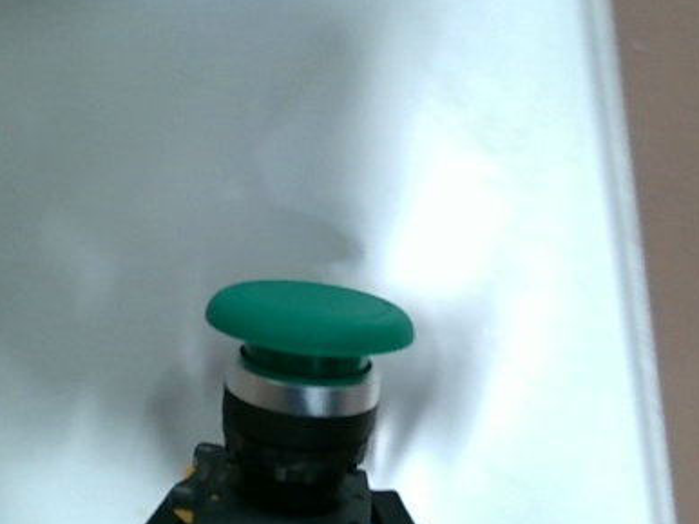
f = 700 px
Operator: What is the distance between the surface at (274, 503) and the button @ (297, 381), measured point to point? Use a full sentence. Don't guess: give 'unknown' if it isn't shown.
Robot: The segment joining the surface at (274, 503) and the button @ (297, 381) has a length of 24 millimetres.
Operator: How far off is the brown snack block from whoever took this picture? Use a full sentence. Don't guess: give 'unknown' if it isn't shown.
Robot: unknown
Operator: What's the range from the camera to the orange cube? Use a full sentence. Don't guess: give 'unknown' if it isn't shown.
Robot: unknown
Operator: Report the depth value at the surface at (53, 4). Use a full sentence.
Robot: From the lens, the surface at (53, 4) is about 187 millimetres away.
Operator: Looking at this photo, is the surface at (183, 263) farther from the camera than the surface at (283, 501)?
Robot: Yes
